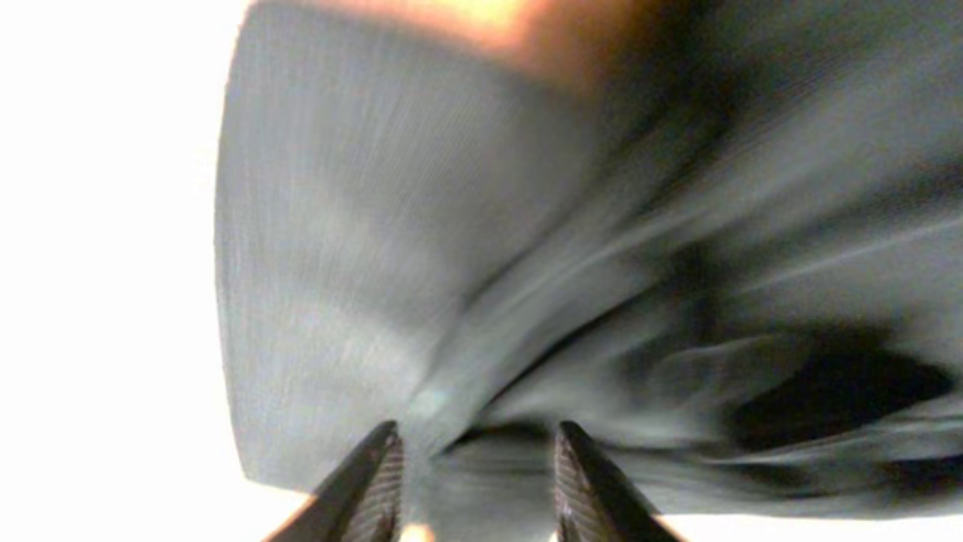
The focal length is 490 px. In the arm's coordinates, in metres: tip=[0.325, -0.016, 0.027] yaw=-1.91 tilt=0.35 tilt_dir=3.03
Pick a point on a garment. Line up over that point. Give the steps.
Garment: at (476, 246)
Going straight down, the gripper lands at: (467, 300)
Error right in the picture ~ 0.002 m
Error up in the picture ~ 0.018 m
Picture right, in the arm's axes = (cos(yaw), sin(yaw)) = (cos(-1.91), sin(-1.91)) = (-0.333, -0.943)
Picture up, in the arm's axes = (-sin(yaw), cos(yaw)) = (0.943, -0.333)
Move = error right * picture right + error up * picture up = 0.002 * (-0.333, -0.943) + 0.018 * (0.943, -0.333) = (0.016, -0.008) m
Goal = tip + move = (0.325, -0.016) + (0.016, -0.008) = (0.341, -0.024) m
Distance to move = sqrt(0.016**2 + (-0.008)**2) = 0.018 m
Lined up before moving (within 0.02 m)? 0.018 < 0.02, so yes
